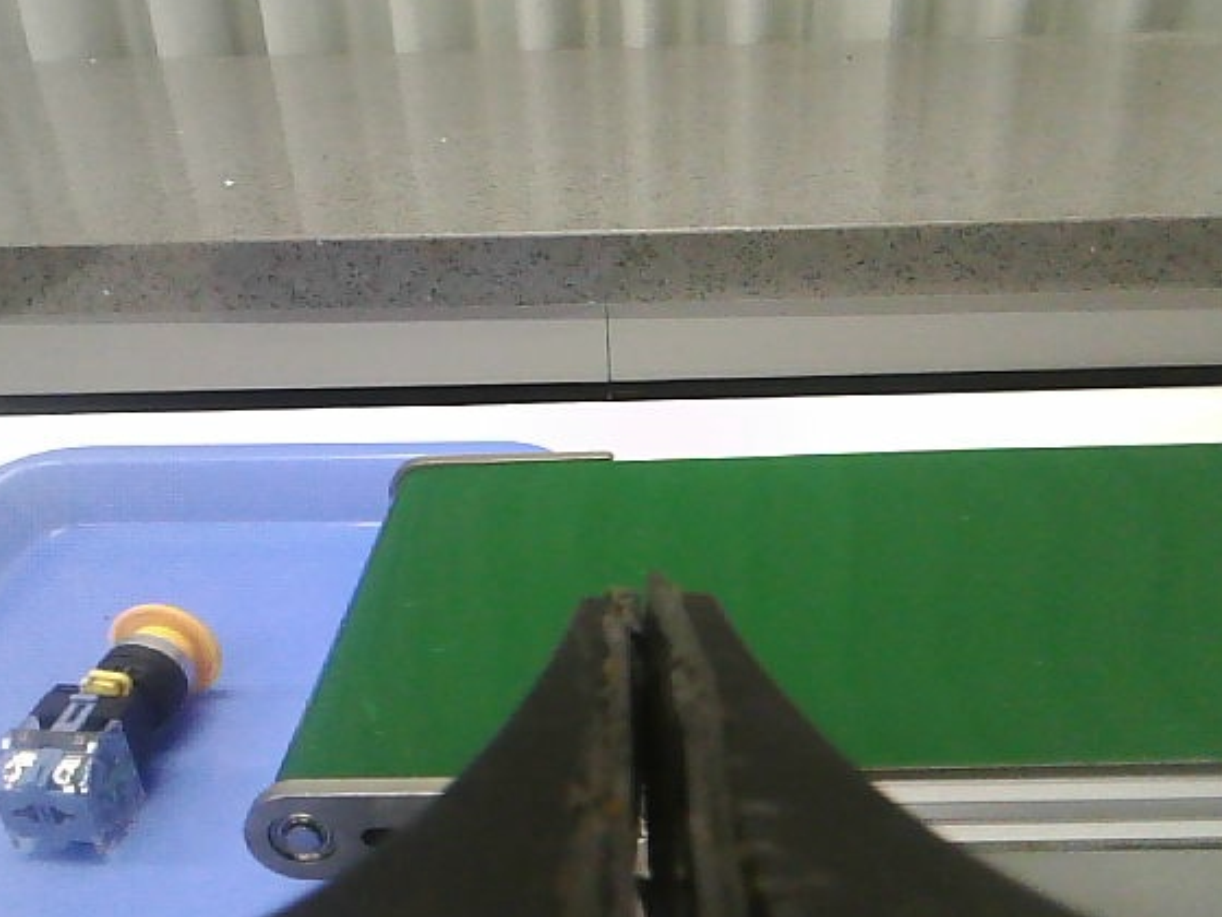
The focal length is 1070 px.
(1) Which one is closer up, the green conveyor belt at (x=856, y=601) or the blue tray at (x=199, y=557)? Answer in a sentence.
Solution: The green conveyor belt is in front.
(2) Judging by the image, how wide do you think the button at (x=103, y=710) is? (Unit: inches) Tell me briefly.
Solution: roughly 1.5 inches
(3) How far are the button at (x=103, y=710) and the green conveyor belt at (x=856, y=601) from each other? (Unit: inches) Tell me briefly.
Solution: Around 8.9 inches, point to point.
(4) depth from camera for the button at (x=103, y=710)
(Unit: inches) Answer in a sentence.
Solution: The button at (x=103, y=710) sits about 12.8 inches away.
